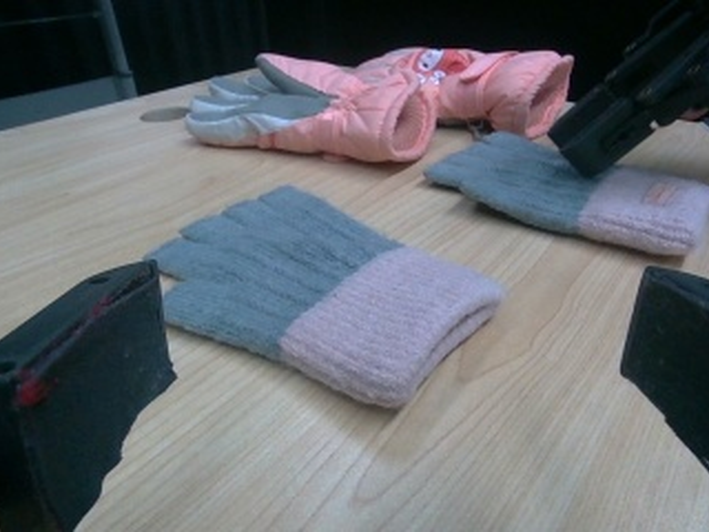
Question: What's the difference between how far the point at (x=3, y=47) is and how far the point at (x=650, y=473) is from the camera (millimeters)? Digits only.
Answer: 1144

Question: Between the point at (x=72, y=240) and the point at (x=464, y=389), how far is it (millimeters)? Digits only.
Answer: 224

Question: please estimate depth for the point at (x=519, y=475)
Give it in millimeters. Digits only.
Answer: 143

Question: Is the point at (x=72, y=240) more in the foreground than the point at (x=209, y=428)? Yes or no?
Answer: No.

Question: What's the camera's distance to the point at (x=464, y=389) (millimeters)? Digits only.
Answer: 171

Question: Please determine how far apart the point at (x=209, y=428) and the point at (x=650, y=473) are. Give it in millimeters. Digits only.
Answer: 137

Question: How far does the point at (x=665, y=484) lie from the point of view of this shot (millimeters)? Digits only.
Answer: 139

Question: Determine the distance from the point at (x=665, y=484) to the point at (x=519, y=475). Give it in millimeters. Digits only.
Answer: 42

